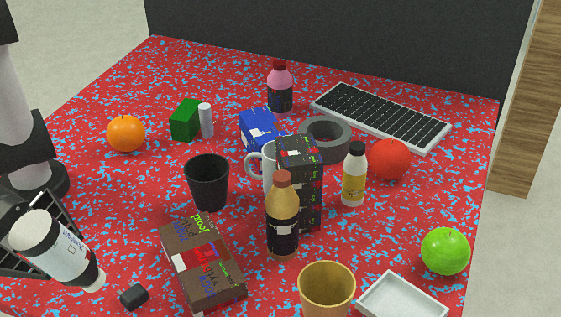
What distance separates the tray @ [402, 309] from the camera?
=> The depth is 86.3 centimeters.
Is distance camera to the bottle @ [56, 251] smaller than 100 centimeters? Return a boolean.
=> true
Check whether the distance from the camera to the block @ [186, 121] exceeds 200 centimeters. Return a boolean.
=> false
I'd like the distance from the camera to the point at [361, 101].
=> The point at [361, 101] sits about 129.7 centimeters away.
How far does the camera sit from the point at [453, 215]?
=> It's about 102.8 centimeters away.
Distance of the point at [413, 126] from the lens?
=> Its depth is about 122.0 centimeters.
